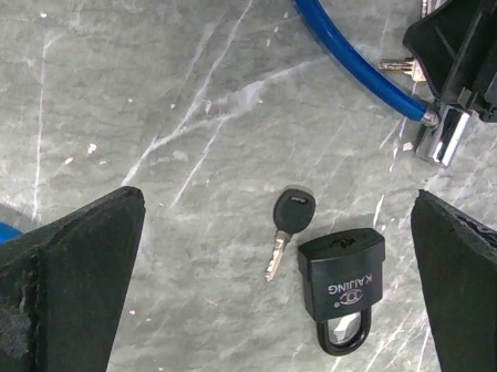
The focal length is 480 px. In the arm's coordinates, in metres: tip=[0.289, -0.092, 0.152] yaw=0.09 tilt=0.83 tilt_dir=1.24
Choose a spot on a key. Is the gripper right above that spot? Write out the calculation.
Key: at (294, 207)
Going straight down, the gripper lands at: (185, 137)
Error right in the picture ~ 0.068 m
Error up in the picture ~ -0.047 m
Picture right, in the arm's axes = (cos(yaw), sin(yaw)) = (cos(0.09), sin(0.09)) = (0.996, 0.090)
Picture up, in the arm's axes = (-sin(yaw), cos(yaw)) = (-0.090, 0.996)
Move = error right * picture right + error up * picture up = 0.068 * (0.996, 0.090) + (-0.047) * (-0.090, 0.996) = (0.072, -0.041) m
New position = tip + move = (0.289, -0.092) + (0.072, -0.041) = (0.361, -0.133) m
Length of the move = sqrt(0.072**2 + (-0.041)**2) = 0.083 m
Lined up (within 0.02 m)? 0.083 >= 0.02, so no
